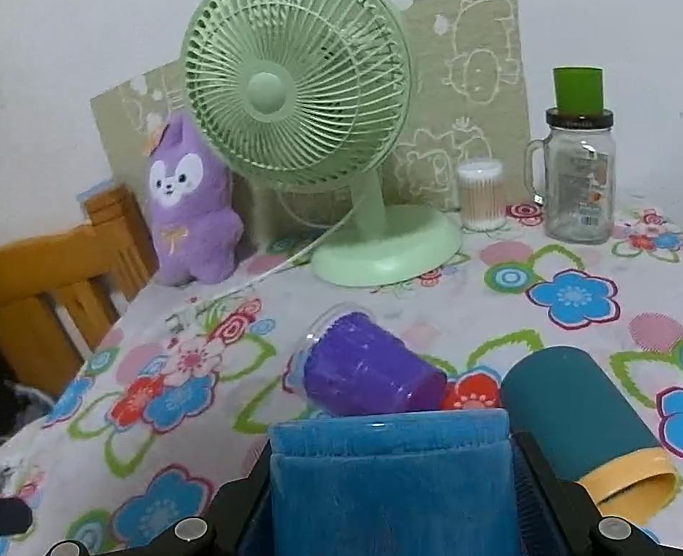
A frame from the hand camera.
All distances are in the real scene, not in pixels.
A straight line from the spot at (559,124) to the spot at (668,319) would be 21.5 cm long.
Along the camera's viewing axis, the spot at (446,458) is 7.4 cm out.
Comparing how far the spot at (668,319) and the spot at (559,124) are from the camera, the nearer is the spot at (668,319).
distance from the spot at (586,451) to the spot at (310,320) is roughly 29.5 cm
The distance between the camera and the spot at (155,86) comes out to 55.1 cm.
